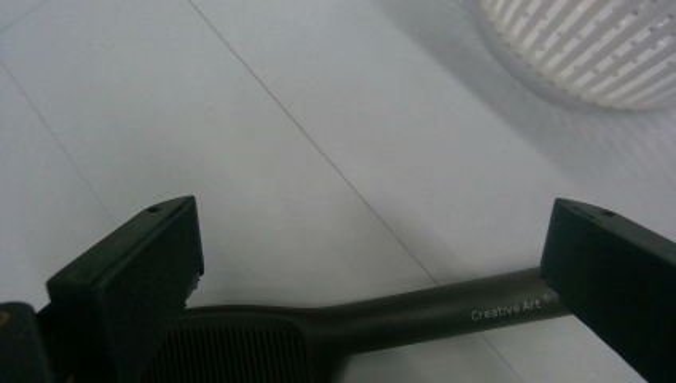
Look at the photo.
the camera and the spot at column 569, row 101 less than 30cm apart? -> Yes.
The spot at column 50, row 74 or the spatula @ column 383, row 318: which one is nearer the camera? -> The spatula @ column 383, row 318.
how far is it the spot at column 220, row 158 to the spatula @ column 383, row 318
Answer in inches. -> 3.9in.
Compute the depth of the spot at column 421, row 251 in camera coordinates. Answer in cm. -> 14.8cm.
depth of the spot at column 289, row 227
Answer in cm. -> 15.2cm.
